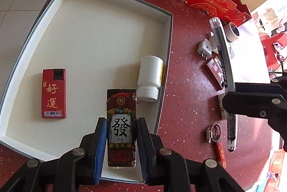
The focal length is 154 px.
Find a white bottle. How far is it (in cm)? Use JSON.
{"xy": [150, 78], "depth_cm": 21.4}
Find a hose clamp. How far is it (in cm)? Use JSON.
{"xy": [213, 132], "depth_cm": 26.7}
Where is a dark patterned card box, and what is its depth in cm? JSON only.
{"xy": [122, 128], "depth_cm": 11.9}
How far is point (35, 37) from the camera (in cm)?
20.4
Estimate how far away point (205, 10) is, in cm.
35.0
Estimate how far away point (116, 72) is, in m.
0.238
